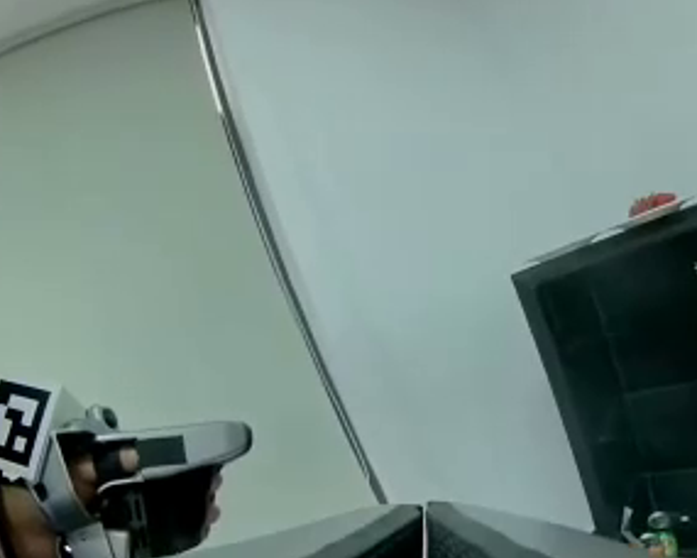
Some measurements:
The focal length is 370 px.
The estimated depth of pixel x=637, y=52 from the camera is 0.841 meters.
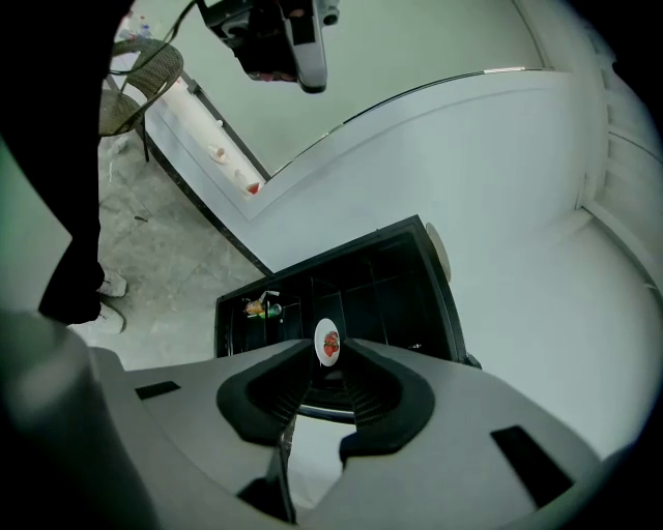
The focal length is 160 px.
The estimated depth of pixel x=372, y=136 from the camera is 0.535 meters.
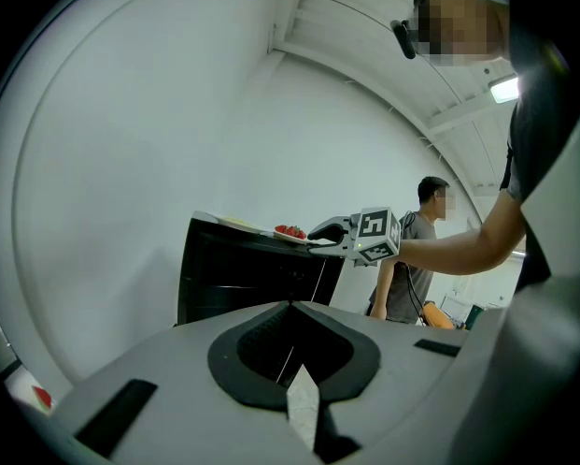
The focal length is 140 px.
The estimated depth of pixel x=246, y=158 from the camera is 0.928 meters.
